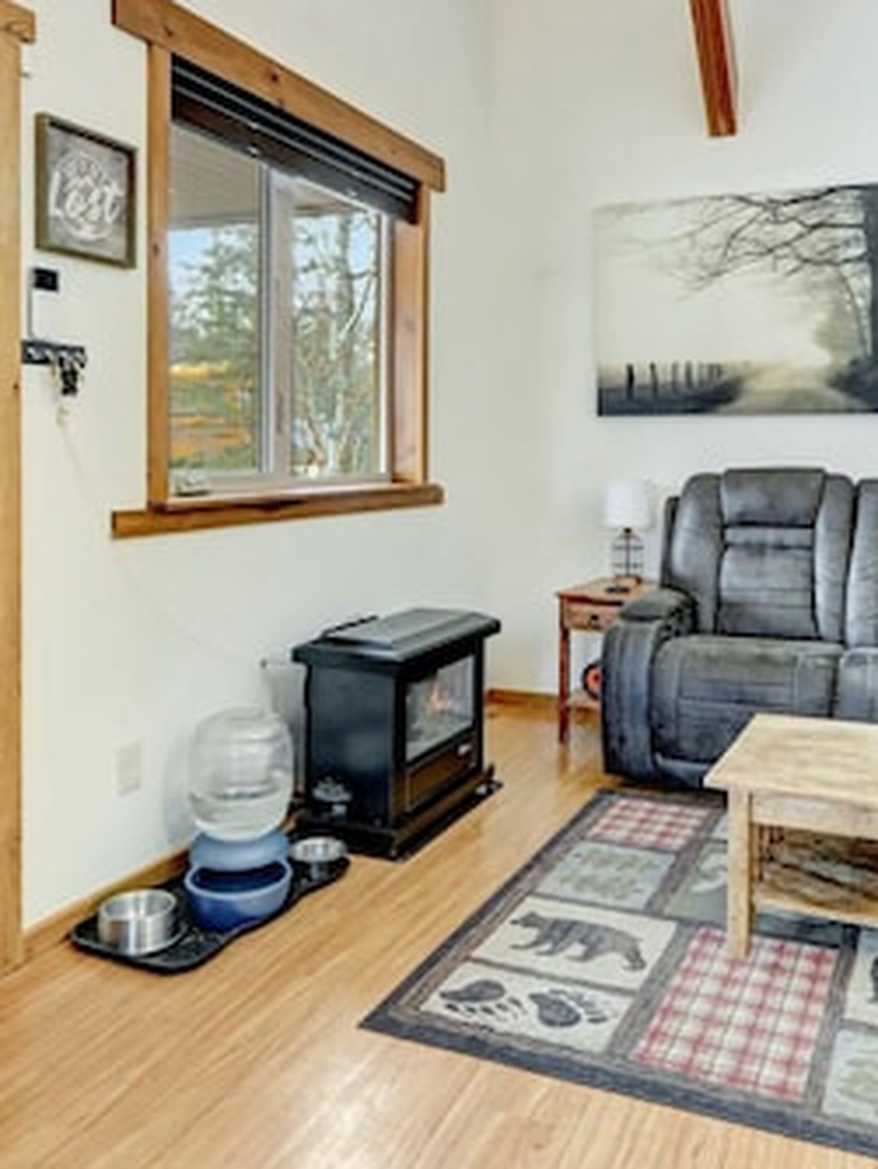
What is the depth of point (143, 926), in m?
2.56
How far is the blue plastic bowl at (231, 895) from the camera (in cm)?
271.3
